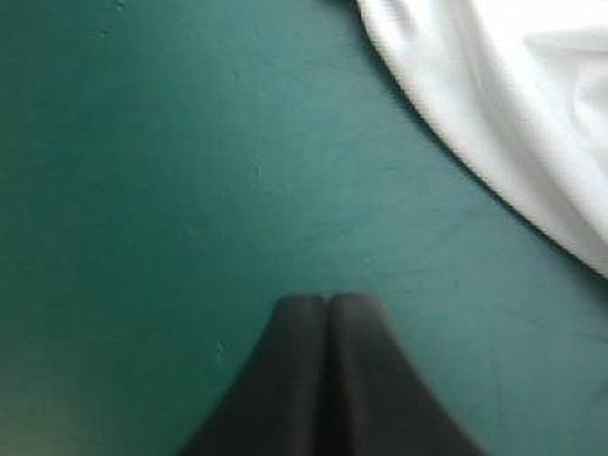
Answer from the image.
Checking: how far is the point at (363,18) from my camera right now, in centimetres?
34.8 centimetres.
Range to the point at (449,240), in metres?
0.335 metres.
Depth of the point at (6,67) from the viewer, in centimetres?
35.6 centimetres.
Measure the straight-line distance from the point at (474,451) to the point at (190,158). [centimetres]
27.5 centimetres.
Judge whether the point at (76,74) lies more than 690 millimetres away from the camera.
No.
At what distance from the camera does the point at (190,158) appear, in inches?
13.6 inches.
